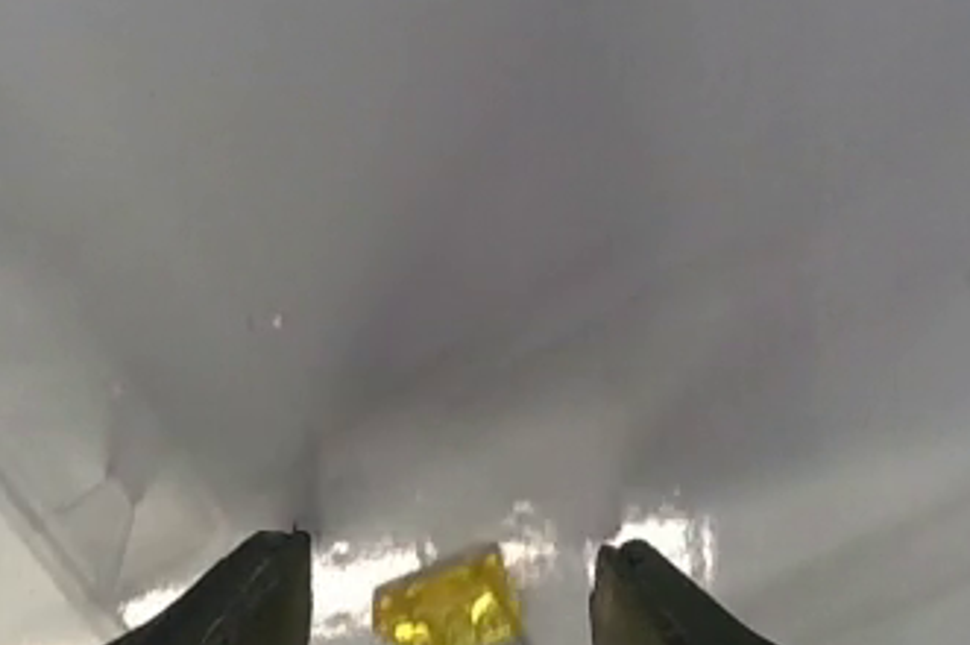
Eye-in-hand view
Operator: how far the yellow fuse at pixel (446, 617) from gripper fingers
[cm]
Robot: 1.6
